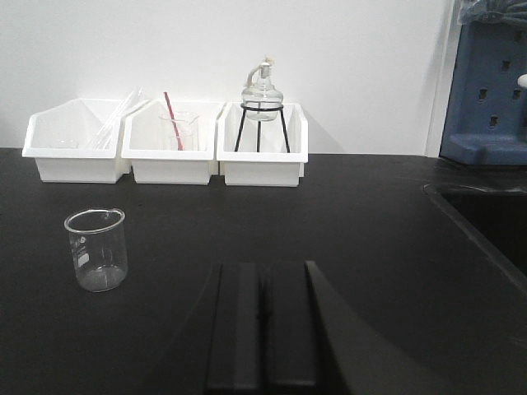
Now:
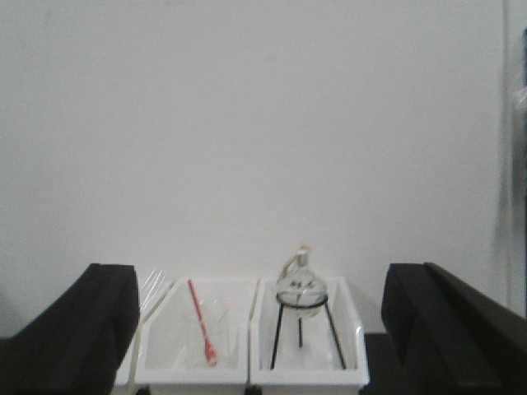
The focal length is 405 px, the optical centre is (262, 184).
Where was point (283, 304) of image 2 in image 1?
[246, 108]
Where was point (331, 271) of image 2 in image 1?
[289, 99]
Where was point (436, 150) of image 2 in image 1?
out of view
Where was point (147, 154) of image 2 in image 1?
out of view
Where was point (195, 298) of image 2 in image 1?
[169, 111]
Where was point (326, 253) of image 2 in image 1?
[285, 82]
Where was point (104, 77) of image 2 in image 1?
out of view
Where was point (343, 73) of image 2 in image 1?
out of view
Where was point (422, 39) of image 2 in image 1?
out of view
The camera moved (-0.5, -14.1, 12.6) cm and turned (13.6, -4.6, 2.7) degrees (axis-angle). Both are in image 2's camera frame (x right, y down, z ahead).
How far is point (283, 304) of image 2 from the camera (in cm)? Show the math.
In image 1: (246, 108)
Lens distortion: small
Without the rotation = (246, 108) rotated by (-13.6, 4.6, -2.7) degrees = (277, 205)
Parallax in y = 205 - 304 = -99 px
Pixels from centre = 205 - 184 = 21 px
Depth = (focal length * move down - pixels from centre * move ahead) / parallax = (405 * (-14.1) - 21 * 12.6) / (-99) = (-5710.5 - 264.6) / (-99) = -5975.1 / (-99) = 60.4 cm
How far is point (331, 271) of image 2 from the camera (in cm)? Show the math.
In image 1: (289, 99)
Lens distortion: small
Without the rotation = (289, 99) rotated by (-13.6, 4.6, -2.7) degrees = (319, 194)
Parallax in y = 194 - 271 = -77 px
Pixels from centre = 194 - 184 = 10 px
Depth = (focal length * move down - pixels from centre * move ahead) / parallax = (405 * (-14.1) - 10 * 12.6) / (-77) = (-5710.5 - 126) / (-77) = -5836.5 / (-77) = 75.8 cm
